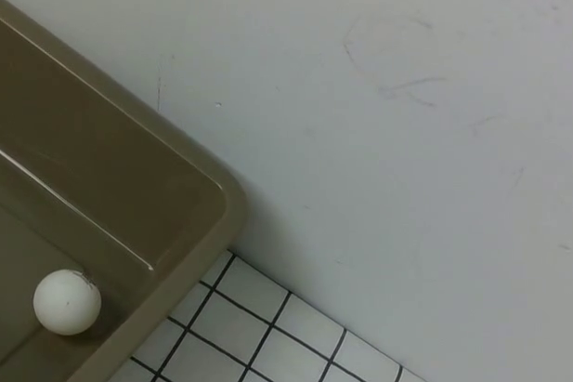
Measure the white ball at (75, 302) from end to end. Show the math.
True size: about 3.9 cm
Opposite edges: (33, 302), (100, 302)
Size in the image = 100 - 33 = 67 px
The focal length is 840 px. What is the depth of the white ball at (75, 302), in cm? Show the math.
Distance = focal length * true size / size in the image = 840 * 3.9 / 67 = 48.9 cm
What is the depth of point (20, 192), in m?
0.57
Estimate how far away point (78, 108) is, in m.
0.53
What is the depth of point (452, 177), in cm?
47.0
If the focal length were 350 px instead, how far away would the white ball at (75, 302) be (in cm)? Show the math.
Distance = focal length * true size / size in the image = 350 * 3.9 / 67 = 20.4 cm
